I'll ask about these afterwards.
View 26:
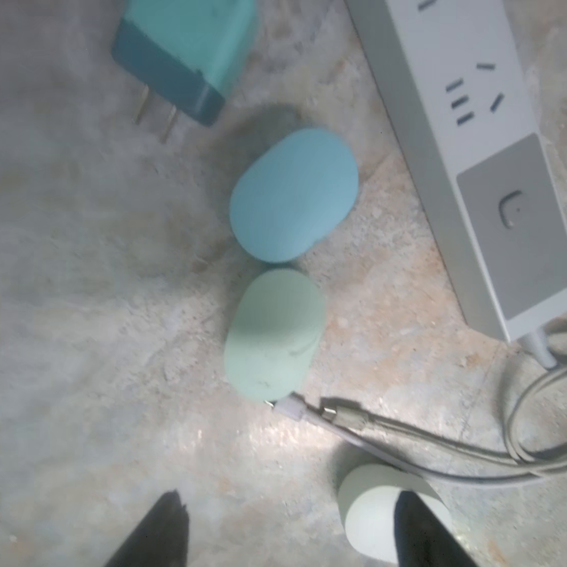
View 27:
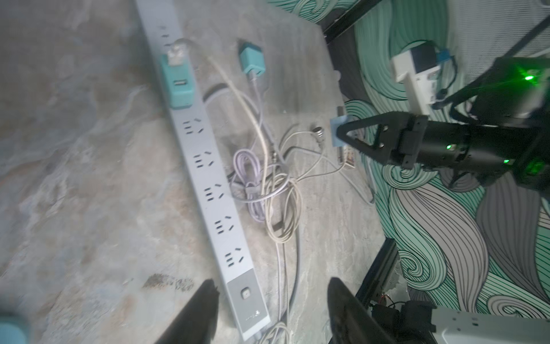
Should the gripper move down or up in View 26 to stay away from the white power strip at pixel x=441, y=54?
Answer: down
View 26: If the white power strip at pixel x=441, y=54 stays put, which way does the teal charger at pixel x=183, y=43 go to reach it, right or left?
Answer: right
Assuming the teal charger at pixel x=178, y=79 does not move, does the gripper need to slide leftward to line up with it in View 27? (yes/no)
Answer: yes
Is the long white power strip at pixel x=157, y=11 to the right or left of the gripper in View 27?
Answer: left
